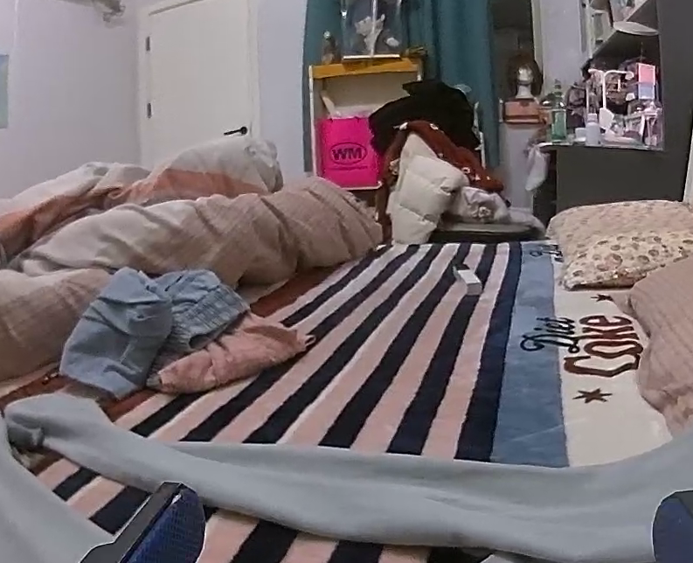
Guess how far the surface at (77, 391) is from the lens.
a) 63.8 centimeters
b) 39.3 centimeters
a)

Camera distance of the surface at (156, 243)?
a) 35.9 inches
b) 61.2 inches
a)

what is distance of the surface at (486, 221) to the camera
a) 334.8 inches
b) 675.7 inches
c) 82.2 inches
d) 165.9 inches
c)

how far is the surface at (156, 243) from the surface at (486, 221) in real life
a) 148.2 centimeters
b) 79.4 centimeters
a)

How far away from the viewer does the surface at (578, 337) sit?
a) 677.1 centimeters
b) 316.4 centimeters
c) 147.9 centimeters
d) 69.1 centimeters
d)

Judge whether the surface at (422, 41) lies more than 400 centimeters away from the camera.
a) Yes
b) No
b)

